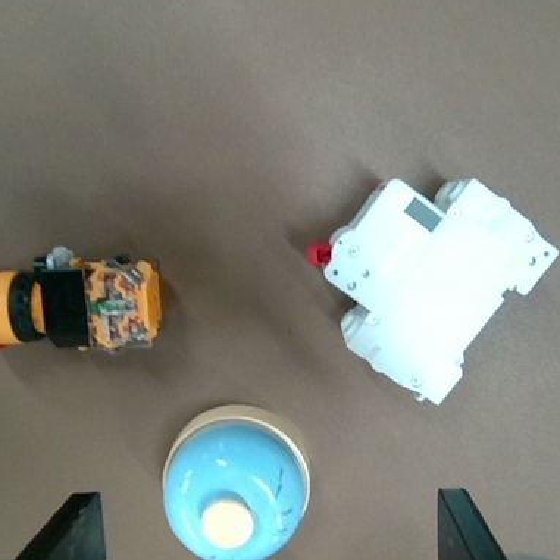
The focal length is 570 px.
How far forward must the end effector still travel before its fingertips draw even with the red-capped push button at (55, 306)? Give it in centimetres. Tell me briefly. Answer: 5.7 cm ahead.
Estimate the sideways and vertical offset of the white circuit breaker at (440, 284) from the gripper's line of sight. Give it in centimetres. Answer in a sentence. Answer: Move 6.0 cm right and 5.7 cm up to align with the white circuit breaker at (440, 284).
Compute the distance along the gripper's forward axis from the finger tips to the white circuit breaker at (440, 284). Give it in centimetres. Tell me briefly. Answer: Close to 5.1 cm.
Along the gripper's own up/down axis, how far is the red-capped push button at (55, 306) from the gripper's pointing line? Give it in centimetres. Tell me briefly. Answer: 4.9 cm up in the wrist view.
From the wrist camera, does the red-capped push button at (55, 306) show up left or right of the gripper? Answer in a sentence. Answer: I'd say left.
